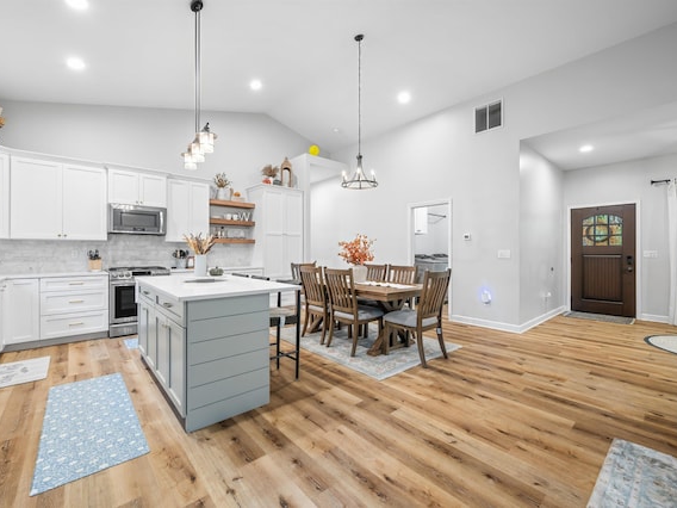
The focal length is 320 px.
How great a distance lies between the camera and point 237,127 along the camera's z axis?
6.00 meters

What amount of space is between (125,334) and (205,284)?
2.63 meters

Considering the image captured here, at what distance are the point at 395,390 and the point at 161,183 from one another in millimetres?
4364

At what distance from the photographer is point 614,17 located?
348 centimetres

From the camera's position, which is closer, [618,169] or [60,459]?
[60,459]

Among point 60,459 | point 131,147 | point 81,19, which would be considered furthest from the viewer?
point 131,147

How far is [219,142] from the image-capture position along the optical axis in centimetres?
578

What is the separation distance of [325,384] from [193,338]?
1312 mm

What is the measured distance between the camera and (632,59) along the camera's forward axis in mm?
3767

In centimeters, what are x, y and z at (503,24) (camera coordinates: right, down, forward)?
(188, -262, 371)

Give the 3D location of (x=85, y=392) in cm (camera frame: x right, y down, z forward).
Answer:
(-210, 115, 257)

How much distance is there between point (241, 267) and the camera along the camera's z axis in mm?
5665

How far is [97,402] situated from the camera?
242cm

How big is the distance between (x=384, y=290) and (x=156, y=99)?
446 cm

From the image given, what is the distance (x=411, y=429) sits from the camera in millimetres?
2157

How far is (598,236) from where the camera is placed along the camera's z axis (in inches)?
241

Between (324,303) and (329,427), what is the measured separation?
1.84m

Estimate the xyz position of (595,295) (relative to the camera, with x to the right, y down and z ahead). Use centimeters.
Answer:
(482, 78, 617)

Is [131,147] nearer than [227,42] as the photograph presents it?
No

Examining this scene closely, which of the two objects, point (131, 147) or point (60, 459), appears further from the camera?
point (131, 147)

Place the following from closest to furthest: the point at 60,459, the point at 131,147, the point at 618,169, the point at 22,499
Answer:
the point at 22,499 → the point at 60,459 → the point at 131,147 → the point at 618,169

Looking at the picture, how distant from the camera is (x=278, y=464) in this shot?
5.84ft

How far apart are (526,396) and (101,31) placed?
5208 mm
